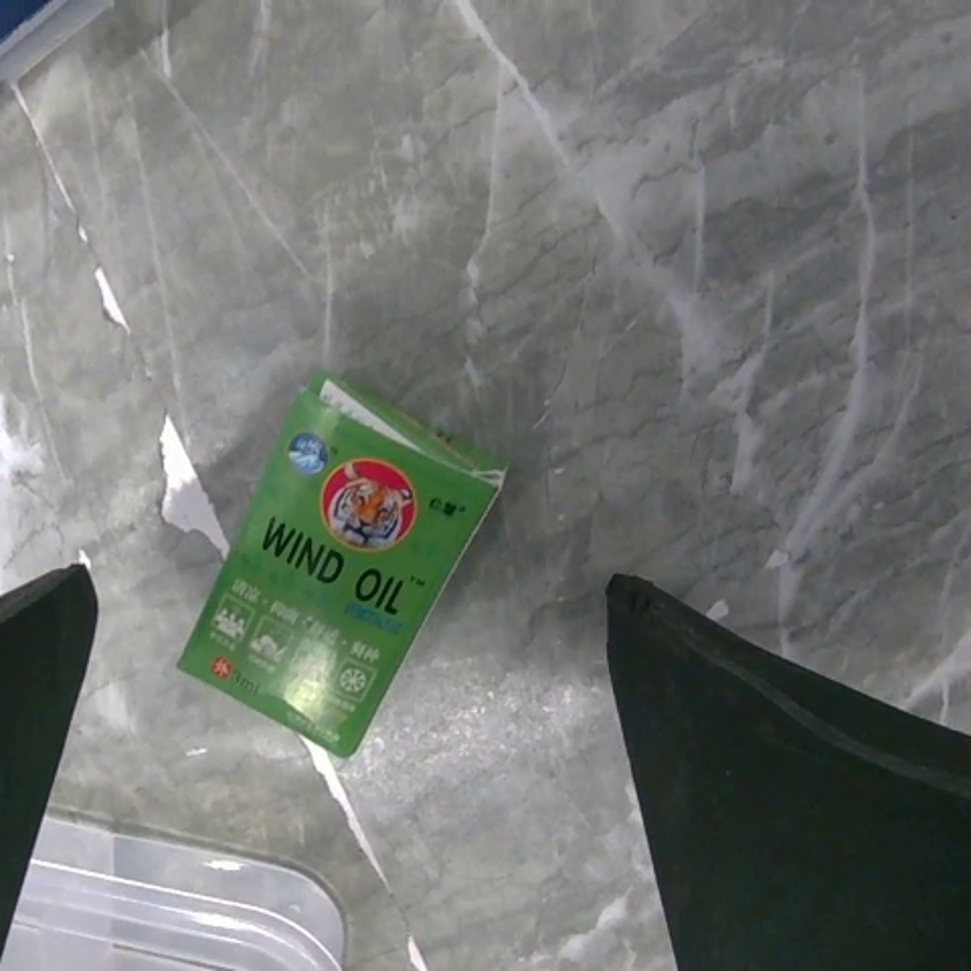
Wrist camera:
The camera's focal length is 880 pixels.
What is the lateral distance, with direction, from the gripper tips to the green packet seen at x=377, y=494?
0.6 centimetres to the right.
